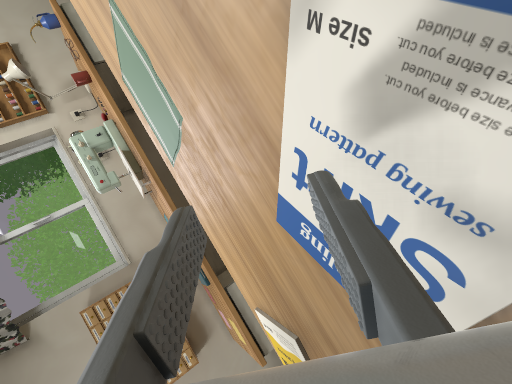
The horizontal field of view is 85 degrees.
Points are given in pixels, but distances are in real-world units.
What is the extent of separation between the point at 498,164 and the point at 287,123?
0.115 meters

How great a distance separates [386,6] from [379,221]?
0.104m

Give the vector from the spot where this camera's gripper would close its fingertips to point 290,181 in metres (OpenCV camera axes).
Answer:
(0.028, -0.013, 0.072)

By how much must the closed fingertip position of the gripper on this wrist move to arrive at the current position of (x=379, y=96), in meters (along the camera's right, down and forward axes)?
(0.056, -0.047, -0.023)

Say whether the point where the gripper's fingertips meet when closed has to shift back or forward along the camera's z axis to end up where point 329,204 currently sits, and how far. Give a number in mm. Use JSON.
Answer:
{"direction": "back", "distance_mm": 43}

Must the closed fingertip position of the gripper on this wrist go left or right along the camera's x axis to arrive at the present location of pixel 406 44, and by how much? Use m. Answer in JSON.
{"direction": "right", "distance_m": 0.057}

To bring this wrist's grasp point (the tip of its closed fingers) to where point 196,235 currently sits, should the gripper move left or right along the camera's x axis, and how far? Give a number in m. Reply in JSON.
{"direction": "left", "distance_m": 0.027}

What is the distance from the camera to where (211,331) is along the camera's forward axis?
2123mm

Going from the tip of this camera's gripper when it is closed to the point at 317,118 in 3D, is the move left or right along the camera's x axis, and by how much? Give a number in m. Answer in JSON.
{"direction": "right", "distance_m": 0.037}

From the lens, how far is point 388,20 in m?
0.106

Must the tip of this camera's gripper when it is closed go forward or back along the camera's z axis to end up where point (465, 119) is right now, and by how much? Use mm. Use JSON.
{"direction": "back", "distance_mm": 46}

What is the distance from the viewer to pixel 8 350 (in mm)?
1734

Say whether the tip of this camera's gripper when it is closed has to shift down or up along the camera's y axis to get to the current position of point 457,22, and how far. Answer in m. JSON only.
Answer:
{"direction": "up", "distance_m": 0.059}

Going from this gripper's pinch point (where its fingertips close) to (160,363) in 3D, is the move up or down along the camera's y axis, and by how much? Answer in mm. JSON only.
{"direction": "down", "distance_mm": 45}

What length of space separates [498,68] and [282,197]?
16.8 centimetres

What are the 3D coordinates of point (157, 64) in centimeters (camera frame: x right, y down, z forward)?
(-13.0, -16.9, 37.0)

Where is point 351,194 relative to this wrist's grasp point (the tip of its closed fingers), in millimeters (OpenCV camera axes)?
(58, -3, 22)

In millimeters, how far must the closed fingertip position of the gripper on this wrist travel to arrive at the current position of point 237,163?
165

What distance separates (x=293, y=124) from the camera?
0.182 metres

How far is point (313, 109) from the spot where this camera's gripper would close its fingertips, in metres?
0.064
